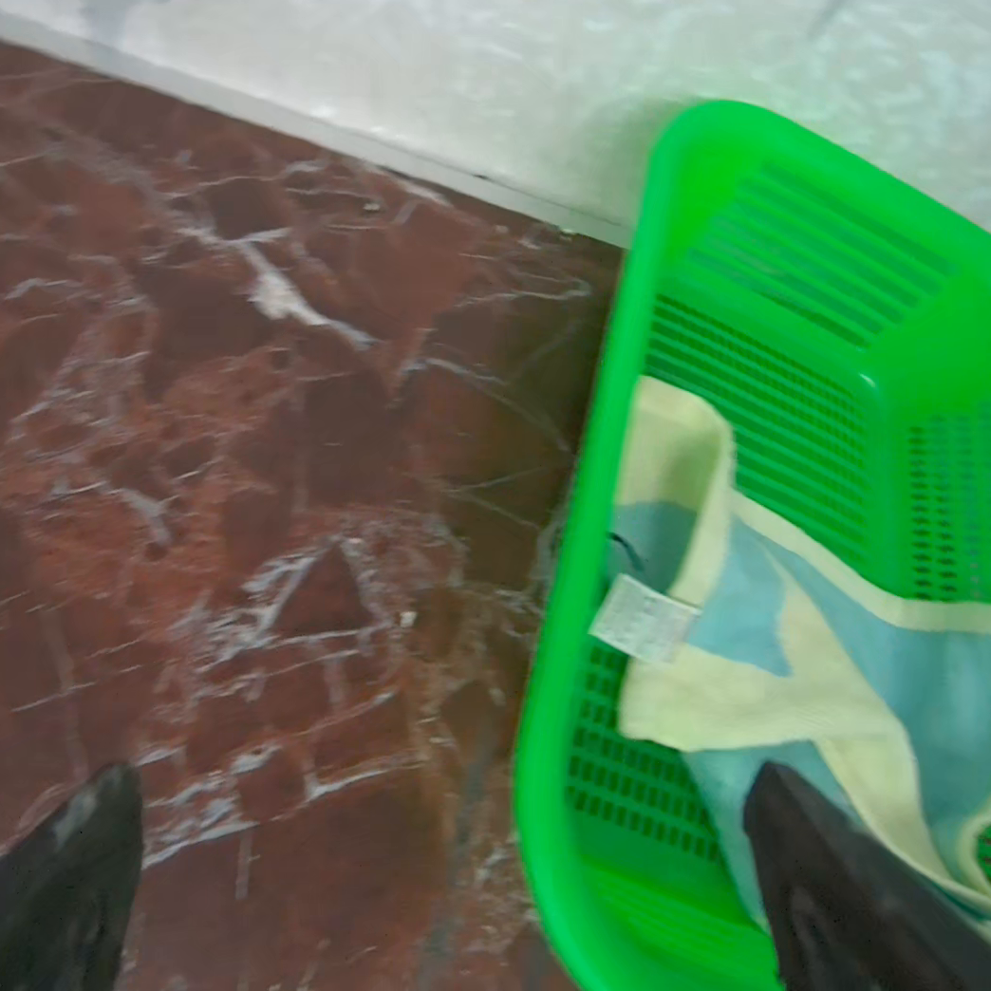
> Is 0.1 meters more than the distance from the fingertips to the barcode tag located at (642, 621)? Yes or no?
no
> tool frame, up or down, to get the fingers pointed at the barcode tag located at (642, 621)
down
